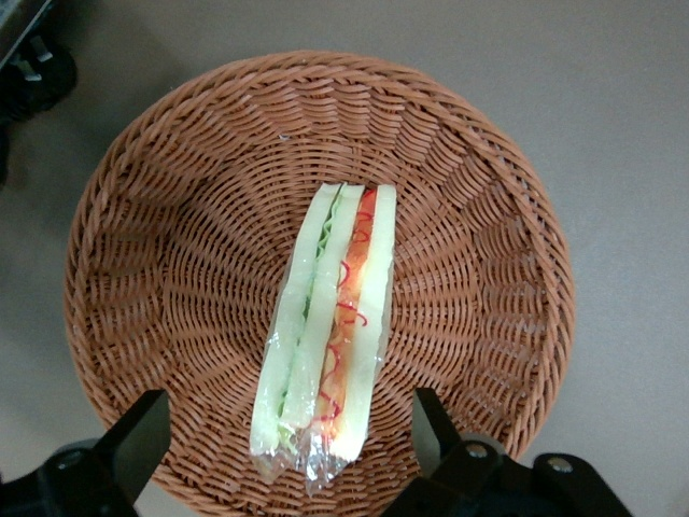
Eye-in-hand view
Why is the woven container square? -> It isn't square; the woven container is round.
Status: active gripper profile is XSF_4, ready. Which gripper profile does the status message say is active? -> The active gripper profile is XSF_4.
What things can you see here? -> I can see a wrapped sandwich in a round woven basket, black gripper fingers at the bottom, and a dark object in the top left corner on a grey surface.
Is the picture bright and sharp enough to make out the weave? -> Yes, the weave is clear enough to make out, though the lighting is a little dim towards the corners.
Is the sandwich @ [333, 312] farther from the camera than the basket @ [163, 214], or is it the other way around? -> the basket
